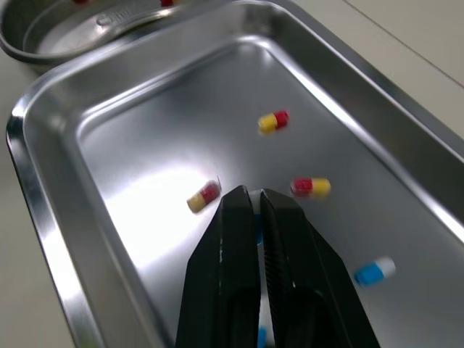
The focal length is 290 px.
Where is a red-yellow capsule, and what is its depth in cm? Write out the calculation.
Position in the image: (210, 191)
Edge pixels: (190, 207), (219, 184)
Span in pixels = √((219 - 190)² + (207 - 184)²) = 37 px
Real span ≈ 2.3 cm
Depth = focal length × real span / span in pixels = 290 × 2.3 / 37 = 18.0 cm
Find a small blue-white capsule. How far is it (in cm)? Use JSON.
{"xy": [382, 268], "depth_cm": 15.3}
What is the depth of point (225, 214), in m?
0.077
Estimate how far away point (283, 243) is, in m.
0.067
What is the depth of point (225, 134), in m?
0.195
